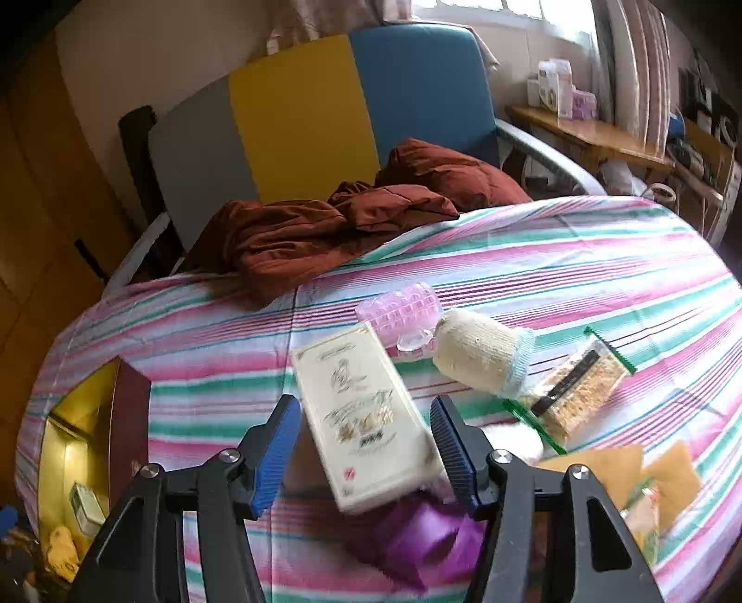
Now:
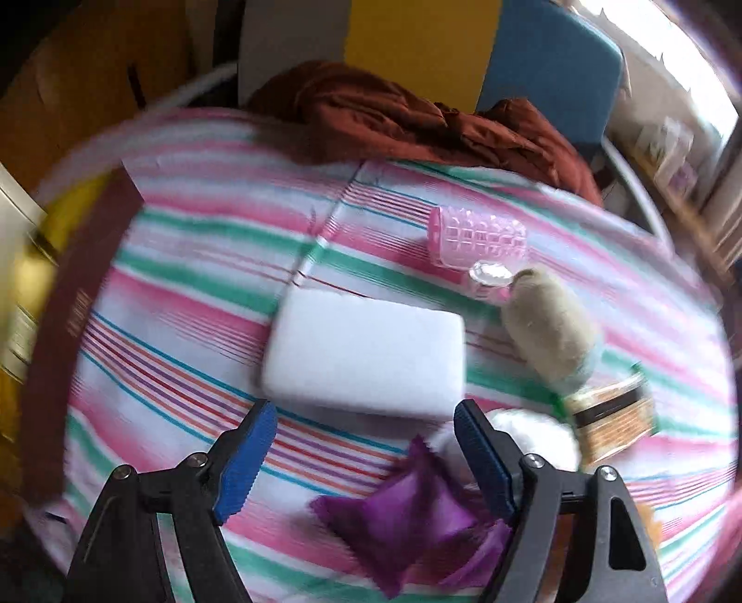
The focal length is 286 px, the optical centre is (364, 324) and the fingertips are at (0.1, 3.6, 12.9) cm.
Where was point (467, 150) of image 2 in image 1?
[369, 234]
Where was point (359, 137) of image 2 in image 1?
[282, 272]
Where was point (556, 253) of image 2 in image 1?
[475, 279]
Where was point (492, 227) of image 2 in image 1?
[402, 301]
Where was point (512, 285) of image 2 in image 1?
[434, 338]
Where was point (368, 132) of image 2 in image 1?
[288, 263]
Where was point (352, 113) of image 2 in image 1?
[269, 252]
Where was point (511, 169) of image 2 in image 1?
[411, 227]
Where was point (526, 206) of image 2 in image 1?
[437, 251]
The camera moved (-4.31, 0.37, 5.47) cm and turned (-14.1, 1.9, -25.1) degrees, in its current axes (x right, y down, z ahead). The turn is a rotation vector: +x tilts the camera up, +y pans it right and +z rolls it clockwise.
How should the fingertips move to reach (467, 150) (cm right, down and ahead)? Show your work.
In image 1: (369, 234)
Lens distortion: too large to triangulate
Depth by eye ≈ 21.9 cm
Right of the camera ≈ 9.6 cm
Down from the camera ≈ -16.2 cm
From the fingertips = (right, down, depth) - fingertips = (9.6, -16.2, 21.9) - (0.1, 3.6, 12.9) = (9.5, -19.8, 9.0) cm
Between the fingers? no
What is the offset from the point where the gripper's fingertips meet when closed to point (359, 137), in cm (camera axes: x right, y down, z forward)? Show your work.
In image 1: (282, 272)
Lens distortion: large, but it has little effect on this depth
Corrected for the turn = (282, 272) rotated by (14.1, -1.9, 25.1) degrees = (313, 159)
Parallax in x = 313 - 359 = -46 px
Pixels from centre = 313 - 364 = -51 px
Depth = (focal length × move right - pixels from centre × move ahead) / parallax = (286 × (-4.31) - (-51) × 5.47) / (-46) = (-1232.66 - (-278.97)) / (-46) = -953.69 / (-46) = 20.7 cm
Right of the camera ≈ -0.4 cm
Down from the camera ≈ -16.1 cm
From the fingertips = (right, down, depth) - fingertips = (-0.4, -16.1, 20.7) - (0.1, 3.6, 12.9) = (-0.5, -19.7, 7.8) cm
Between the fingers? no
